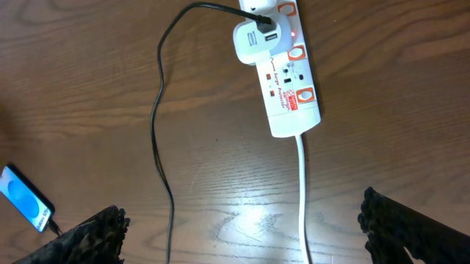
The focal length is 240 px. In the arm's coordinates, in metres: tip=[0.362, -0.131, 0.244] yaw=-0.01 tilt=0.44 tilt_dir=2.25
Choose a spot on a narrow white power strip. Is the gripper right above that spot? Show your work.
Narrow white power strip: at (283, 81)
Where the gripper would land: (285, 139)
Error right in the image ≈ -0.003 m
Error up in the image ≈ 0.079 m
Image right, in the arm's axes = (cos(yaw), sin(yaw)) = (cos(-0.01), sin(-0.01)) = (1.000, -0.010)
Image up, in the arm's axes = (-sin(yaw), cos(yaw)) = (0.010, 1.000)
Move = error right × image right + error up × image up = -0.003 × (1.000, -0.010) + 0.079 × (0.010, 1.000) = (-0.002, 0.079) m
Goal = tip + move = (0.362, -0.131) + (-0.002, 0.079) = (0.360, -0.052) m
Length of the move = √((-0.002)² + 0.079²) = 0.079 m
Lined up (within 0.02 m)? 0.079 ≥ 0.02, so no
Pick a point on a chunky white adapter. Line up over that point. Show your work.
Chunky white adapter: at (255, 40)
Where the gripper would land: (285, 139)
Error right in the image ≈ -0.031 m
Error up in the image ≈ 0.122 m
Image right, in the arm's axes = (cos(yaw), sin(yaw)) = (cos(-0.01), sin(-0.01)) = (1.000, -0.010)
Image up, in the arm's axes = (-sin(yaw), cos(yaw)) = (0.010, 1.000)
Move = error right × image right + error up × image up = -0.031 × (1.000, -0.010) + 0.122 × (0.010, 1.000) = (-0.030, 0.122) m
Goal = tip + move = (0.362, -0.131) + (-0.030, 0.122) = (0.332, -0.009) m
Length of the move = √((-0.030)² + 0.122²) = 0.126 m
Already lined up (within 0.02 m)? 0.126 ≥ 0.02, so no
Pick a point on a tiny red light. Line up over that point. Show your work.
Tiny red light: at (293, 33)
Where the gripper would land: (285, 139)
Error right in the image ≈ 0.009 m
Error up in the image ≈ 0.137 m
Image right, in the arm's axes = (cos(yaw), sin(yaw)) = (cos(-0.01), sin(-0.01)) = (1.000, -0.010)
Image up, in the arm's axes = (-sin(yaw), cos(yaw)) = (0.010, 1.000)
Move = error right × image right + error up × image up = 0.009 × (1.000, -0.010) + 0.137 × (0.010, 1.000) = (0.010, 0.137) m
Goal = tip + move = (0.362, -0.131) + (0.010, 0.137) = (0.372, 0.006) m
Length of the move = √(0.010² + 0.137²) = 0.137 m
Already lined up (within 0.02 m)? 0.137 ≥ 0.02, so no
